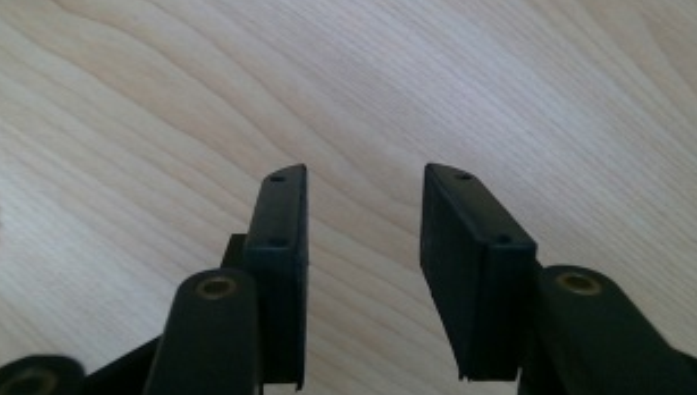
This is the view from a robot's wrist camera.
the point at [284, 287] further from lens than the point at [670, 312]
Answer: No.
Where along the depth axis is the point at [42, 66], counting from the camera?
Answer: About 0.162 meters.
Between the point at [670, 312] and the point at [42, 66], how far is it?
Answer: About 0.243 meters.
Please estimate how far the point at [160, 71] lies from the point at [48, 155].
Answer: About 0.047 meters.
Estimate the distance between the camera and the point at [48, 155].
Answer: About 0.161 meters.
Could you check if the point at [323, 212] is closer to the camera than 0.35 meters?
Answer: Yes.
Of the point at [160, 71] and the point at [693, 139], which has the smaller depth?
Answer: The point at [160, 71].
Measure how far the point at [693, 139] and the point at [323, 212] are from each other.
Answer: About 0.146 meters.
